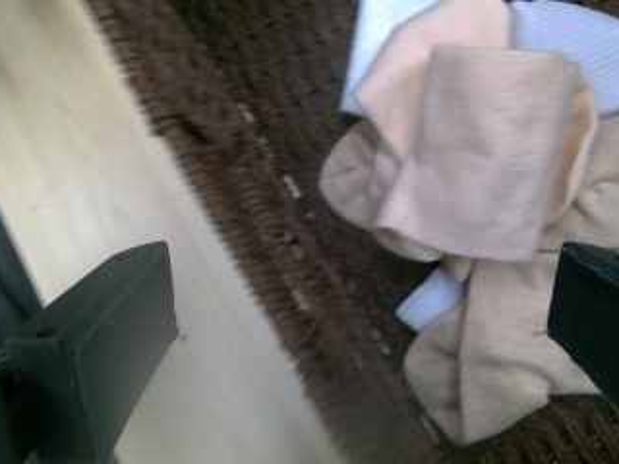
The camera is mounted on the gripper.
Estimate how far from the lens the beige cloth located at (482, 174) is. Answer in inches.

It's about 6.6 inches away.

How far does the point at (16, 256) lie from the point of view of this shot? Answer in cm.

37.6 centimeters.

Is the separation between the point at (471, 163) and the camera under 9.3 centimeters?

No.

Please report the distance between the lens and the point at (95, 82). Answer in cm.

27.8 centimeters.

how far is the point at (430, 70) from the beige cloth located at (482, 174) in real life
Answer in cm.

Estimated: 5.0 centimeters.

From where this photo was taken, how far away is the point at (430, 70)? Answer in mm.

176 millimeters from the camera.

